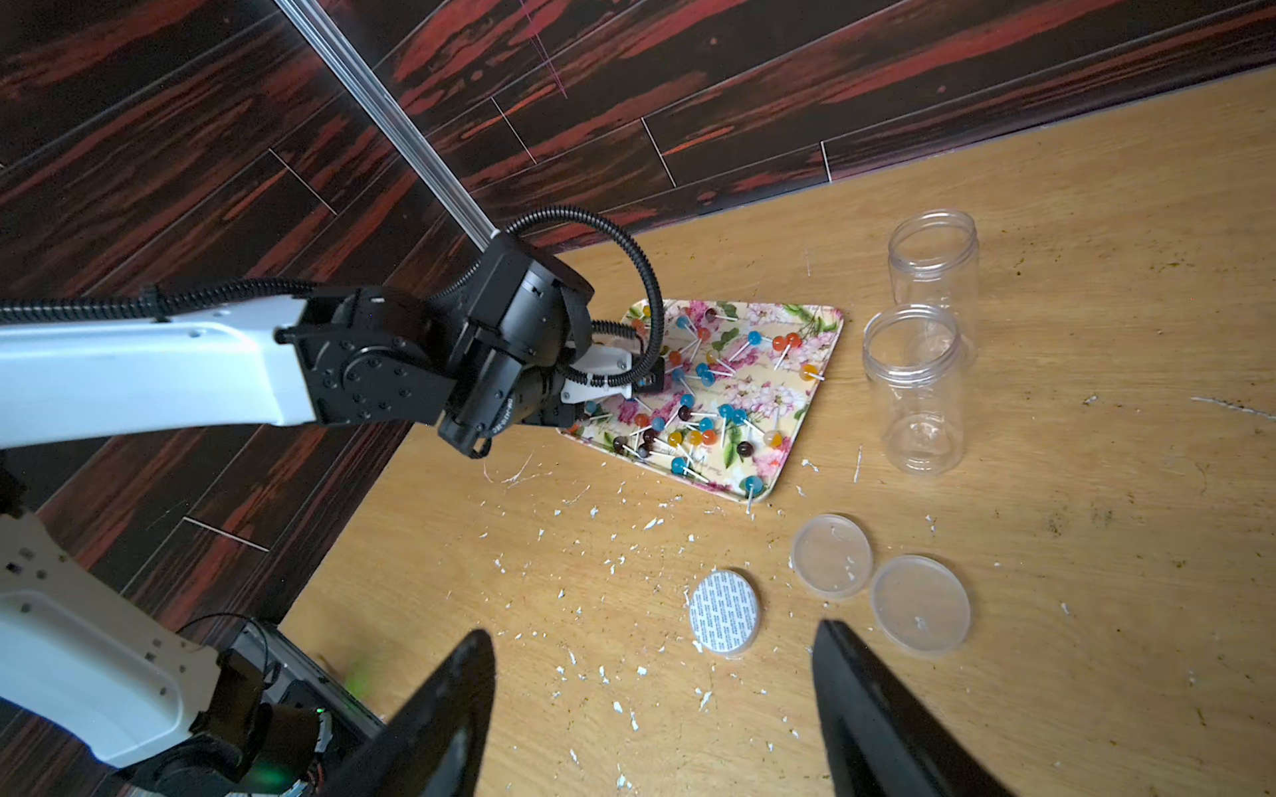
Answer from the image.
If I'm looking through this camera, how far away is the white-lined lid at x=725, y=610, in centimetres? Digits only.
33.3
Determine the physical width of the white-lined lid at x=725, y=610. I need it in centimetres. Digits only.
5.3
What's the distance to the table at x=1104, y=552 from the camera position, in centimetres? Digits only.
25.9
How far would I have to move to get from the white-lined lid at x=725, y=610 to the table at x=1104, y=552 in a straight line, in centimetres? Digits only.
23.0
